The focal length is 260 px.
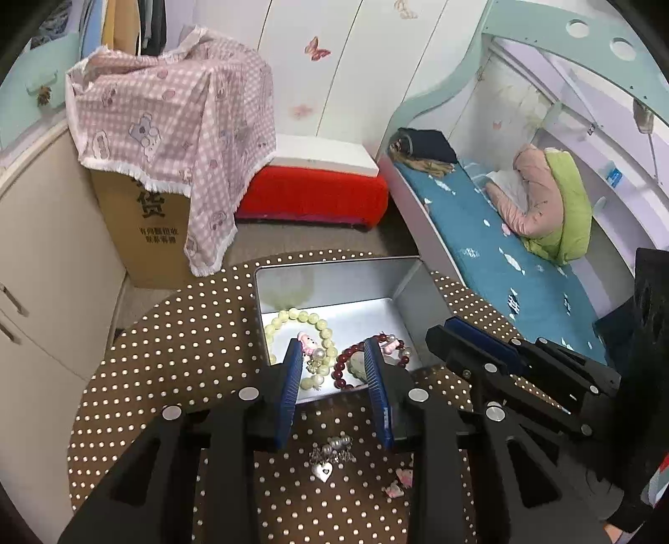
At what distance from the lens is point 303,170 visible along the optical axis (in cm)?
109.2

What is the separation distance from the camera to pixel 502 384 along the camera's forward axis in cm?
9.1

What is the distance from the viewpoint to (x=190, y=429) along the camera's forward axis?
6.0 cm

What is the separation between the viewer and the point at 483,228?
1046 millimetres

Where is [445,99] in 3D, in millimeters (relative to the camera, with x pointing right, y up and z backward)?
(626, 985, -1139)

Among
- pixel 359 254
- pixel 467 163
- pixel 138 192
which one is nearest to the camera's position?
pixel 359 254

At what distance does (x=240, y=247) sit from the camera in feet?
3.86

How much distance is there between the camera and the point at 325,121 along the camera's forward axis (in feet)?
4.03

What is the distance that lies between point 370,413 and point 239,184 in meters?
0.80

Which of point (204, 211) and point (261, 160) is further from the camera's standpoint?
point (261, 160)

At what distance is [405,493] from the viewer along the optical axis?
14.6cm

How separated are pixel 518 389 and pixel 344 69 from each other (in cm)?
140.0

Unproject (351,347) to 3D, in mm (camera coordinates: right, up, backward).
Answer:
(15, -66, -219)

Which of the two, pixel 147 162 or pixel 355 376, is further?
pixel 147 162

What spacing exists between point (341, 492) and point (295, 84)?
1421mm

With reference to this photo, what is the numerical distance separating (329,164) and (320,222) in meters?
0.37

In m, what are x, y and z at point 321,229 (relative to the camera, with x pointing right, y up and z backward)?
(-0.067, 0.229, -1.384)

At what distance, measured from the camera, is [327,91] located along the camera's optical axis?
1.09 m

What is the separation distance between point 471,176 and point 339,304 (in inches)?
62.61

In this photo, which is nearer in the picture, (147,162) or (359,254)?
(359,254)

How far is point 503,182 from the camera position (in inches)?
46.90

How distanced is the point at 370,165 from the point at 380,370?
124.1cm

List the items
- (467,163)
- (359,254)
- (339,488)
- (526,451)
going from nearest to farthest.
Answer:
(526,451)
(339,488)
(359,254)
(467,163)
